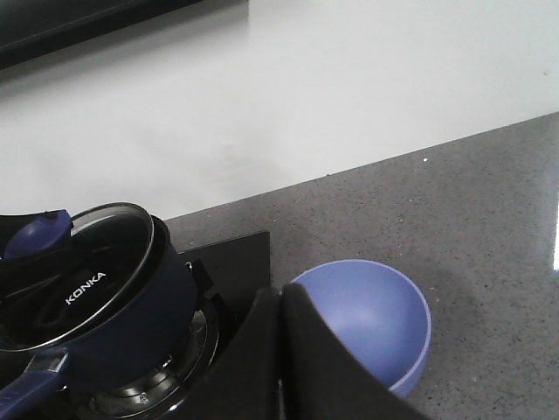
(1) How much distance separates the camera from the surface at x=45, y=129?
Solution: I'd say 61.4 centimeters.
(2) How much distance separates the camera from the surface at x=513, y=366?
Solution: I'd say 37.2 centimeters.
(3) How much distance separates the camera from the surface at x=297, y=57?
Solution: I'd say 59.0 centimeters.
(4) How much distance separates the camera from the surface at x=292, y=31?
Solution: I'd say 57.2 centimeters.
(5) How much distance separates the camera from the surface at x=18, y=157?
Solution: I'd say 63.4 centimeters.
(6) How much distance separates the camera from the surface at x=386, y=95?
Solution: I'd say 62.8 centimeters.
